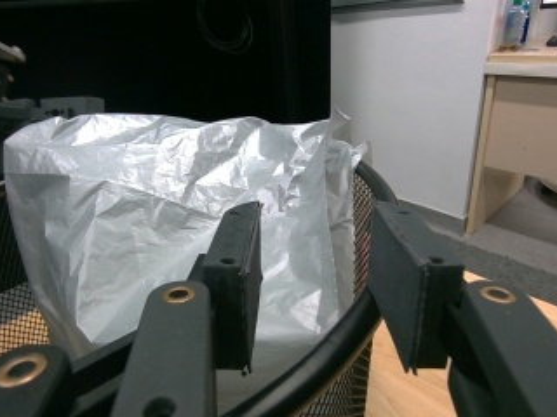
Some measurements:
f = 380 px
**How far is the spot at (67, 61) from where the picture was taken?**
approx. 121.0 cm

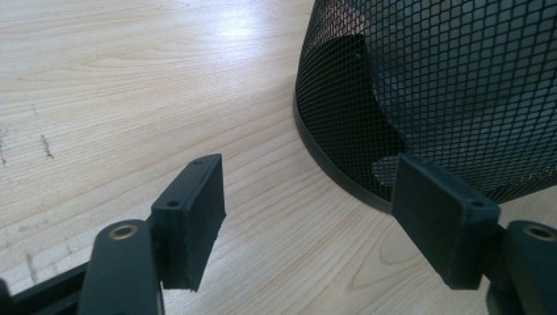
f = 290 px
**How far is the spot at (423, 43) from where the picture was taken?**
approx. 13.4 cm

